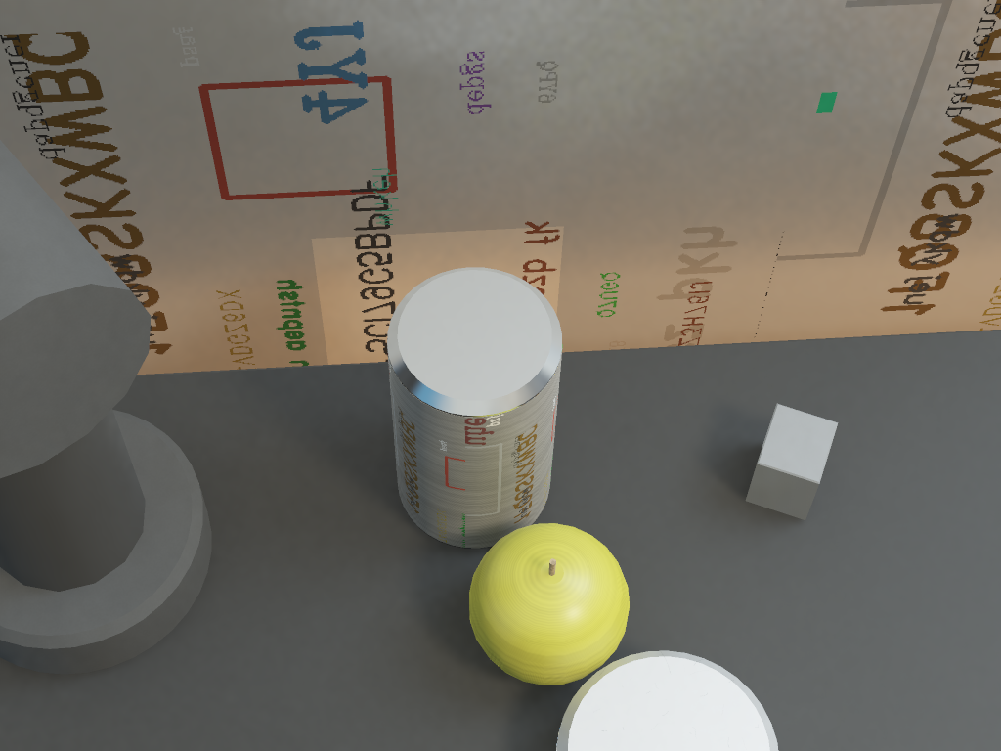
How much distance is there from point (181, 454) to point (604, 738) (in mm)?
212

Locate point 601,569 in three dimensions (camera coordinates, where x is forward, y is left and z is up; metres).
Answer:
(0.666, -0.039, -0.076)

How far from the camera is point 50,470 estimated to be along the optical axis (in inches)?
23.65

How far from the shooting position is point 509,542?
26.55 inches

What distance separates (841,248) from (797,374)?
68 millimetres

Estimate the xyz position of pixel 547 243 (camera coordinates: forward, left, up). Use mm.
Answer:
(781, -22, 60)

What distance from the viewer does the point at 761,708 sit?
66.1 cm

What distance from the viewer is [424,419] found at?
640mm

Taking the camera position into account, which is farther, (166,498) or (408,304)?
(166,498)

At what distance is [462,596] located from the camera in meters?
0.717

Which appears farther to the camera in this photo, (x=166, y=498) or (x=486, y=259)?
(x=486, y=259)

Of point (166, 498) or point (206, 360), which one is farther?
point (206, 360)

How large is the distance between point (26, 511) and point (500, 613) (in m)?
0.181

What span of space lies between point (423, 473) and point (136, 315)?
17.0 centimetres

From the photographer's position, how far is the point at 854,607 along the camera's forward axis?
0.718 m

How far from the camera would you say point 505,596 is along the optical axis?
65.9 cm

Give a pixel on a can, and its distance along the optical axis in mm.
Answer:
(474,404), 626 mm

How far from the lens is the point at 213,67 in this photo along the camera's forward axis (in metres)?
0.663
